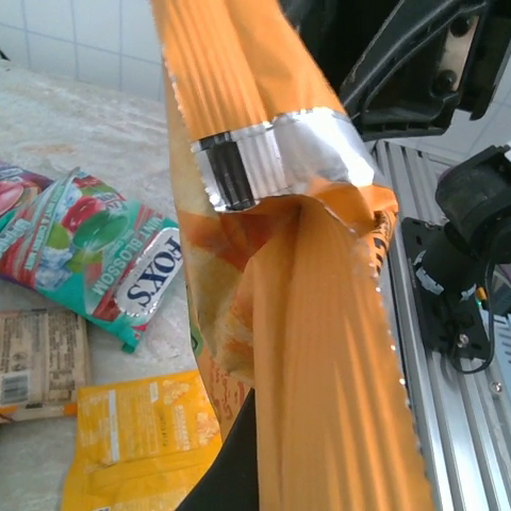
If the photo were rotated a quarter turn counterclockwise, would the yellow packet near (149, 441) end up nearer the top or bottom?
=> bottom
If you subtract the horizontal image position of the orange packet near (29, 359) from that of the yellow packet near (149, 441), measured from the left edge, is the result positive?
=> yes
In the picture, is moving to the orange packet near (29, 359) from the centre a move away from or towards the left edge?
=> towards
